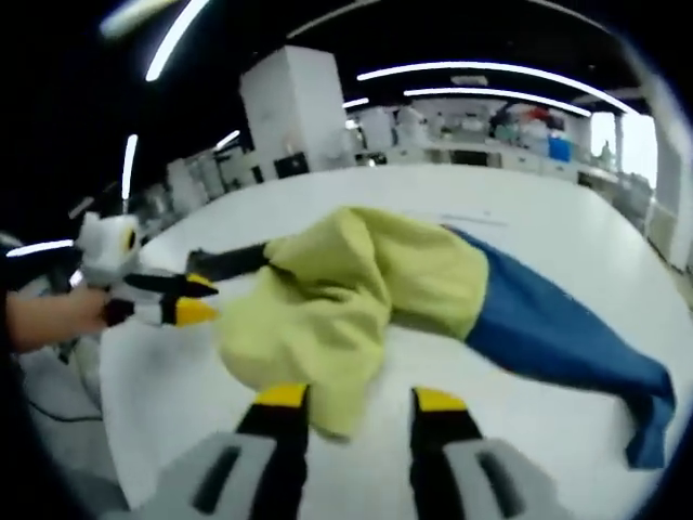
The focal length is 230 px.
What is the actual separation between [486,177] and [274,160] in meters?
2.575

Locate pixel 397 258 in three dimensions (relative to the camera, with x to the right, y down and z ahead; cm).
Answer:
(3.3, -1.8, 17.5)

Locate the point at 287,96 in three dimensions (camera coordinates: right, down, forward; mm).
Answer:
(-813, -2216, 1979)

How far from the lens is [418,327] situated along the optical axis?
0.176m

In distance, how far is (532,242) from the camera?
246 millimetres

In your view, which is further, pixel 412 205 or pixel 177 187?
pixel 177 187

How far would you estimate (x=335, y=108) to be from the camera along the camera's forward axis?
249.6cm

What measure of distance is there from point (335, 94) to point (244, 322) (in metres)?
3.484

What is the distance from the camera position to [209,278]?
324 mm

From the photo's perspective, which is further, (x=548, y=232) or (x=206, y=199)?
(x=206, y=199)

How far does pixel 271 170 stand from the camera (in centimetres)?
269.3

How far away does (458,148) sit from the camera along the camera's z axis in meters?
1.901

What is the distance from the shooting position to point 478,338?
147 mm

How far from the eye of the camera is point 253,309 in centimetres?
23.2

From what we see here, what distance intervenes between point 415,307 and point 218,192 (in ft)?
20.483

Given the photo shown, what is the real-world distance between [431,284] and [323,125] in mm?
3041

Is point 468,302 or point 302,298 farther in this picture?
point 302,298

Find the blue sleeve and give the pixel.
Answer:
(563,336)
